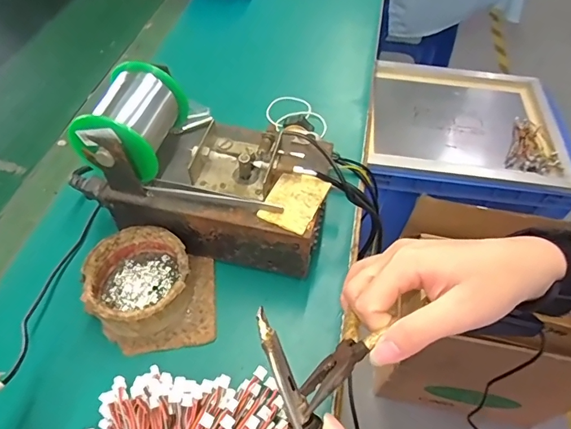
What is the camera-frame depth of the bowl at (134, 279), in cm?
35.6
